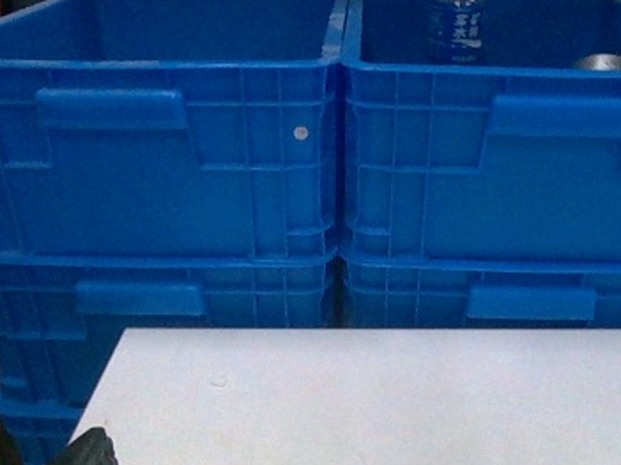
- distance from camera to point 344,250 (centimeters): 58
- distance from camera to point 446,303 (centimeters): 58
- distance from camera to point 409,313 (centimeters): 59
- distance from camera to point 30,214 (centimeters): 56
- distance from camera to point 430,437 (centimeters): 46
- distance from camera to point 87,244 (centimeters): 57
